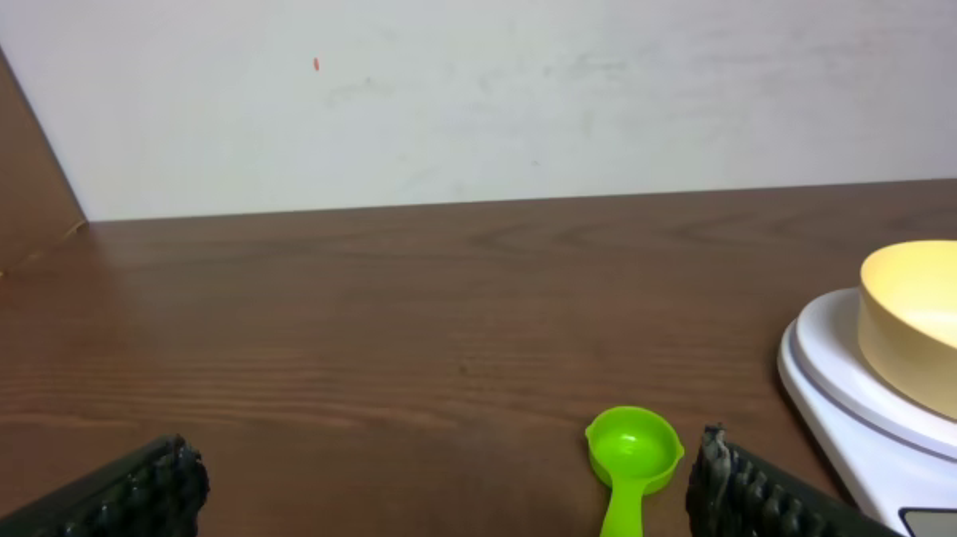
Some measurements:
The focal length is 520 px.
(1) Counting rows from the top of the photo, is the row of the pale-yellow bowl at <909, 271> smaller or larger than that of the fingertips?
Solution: smaller
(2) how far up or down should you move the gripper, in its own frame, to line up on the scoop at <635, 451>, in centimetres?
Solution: 13.0 cm down
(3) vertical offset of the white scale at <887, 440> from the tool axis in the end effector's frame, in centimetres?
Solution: 10.9 cm down
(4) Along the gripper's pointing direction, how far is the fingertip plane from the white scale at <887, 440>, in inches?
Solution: about 5.0 in
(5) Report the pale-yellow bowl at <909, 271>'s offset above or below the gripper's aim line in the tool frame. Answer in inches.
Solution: 1.9 in down
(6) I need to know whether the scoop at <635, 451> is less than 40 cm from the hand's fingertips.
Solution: yes
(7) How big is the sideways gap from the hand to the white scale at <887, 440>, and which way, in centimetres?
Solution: 21.9 cm right
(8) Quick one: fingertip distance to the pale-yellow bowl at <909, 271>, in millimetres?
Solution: about 335 mm
